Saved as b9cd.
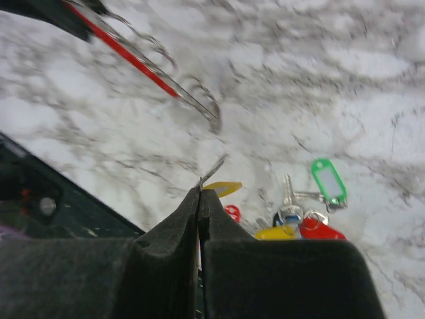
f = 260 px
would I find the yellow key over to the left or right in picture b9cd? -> right
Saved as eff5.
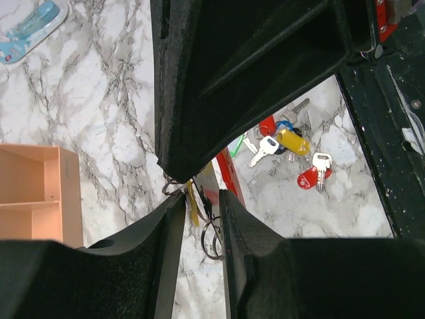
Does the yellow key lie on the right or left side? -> right
